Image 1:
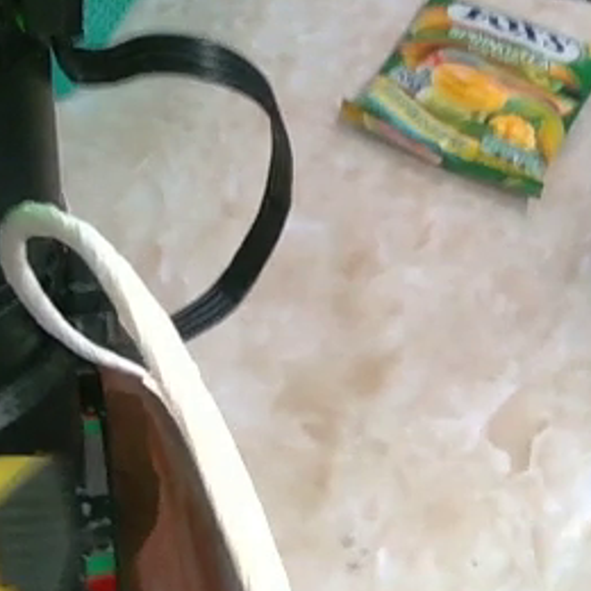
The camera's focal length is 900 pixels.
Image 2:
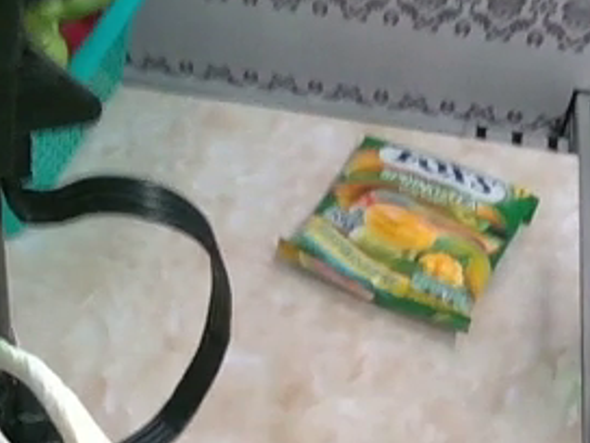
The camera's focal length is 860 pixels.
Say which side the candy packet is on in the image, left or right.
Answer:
right
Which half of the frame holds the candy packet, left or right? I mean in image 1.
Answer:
right
